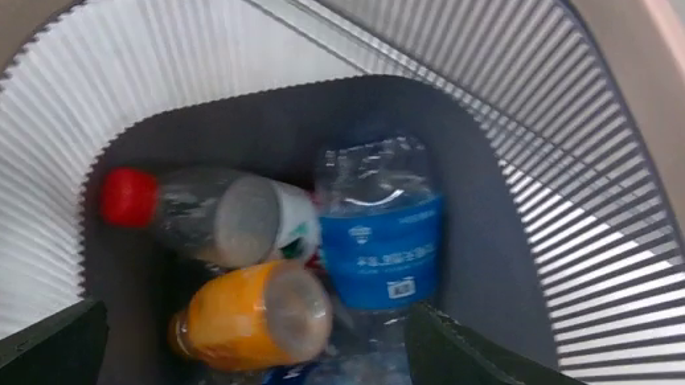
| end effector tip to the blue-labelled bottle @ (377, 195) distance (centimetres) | 18.2 |
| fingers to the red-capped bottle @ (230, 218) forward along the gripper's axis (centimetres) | 13.0 |
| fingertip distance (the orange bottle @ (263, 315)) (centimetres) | 14.9 |
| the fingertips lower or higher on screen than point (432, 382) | higher |
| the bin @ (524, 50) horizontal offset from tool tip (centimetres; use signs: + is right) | 10.9 |
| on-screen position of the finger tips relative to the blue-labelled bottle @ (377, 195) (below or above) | below |
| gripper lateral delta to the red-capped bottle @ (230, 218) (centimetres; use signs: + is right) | -2.1 |
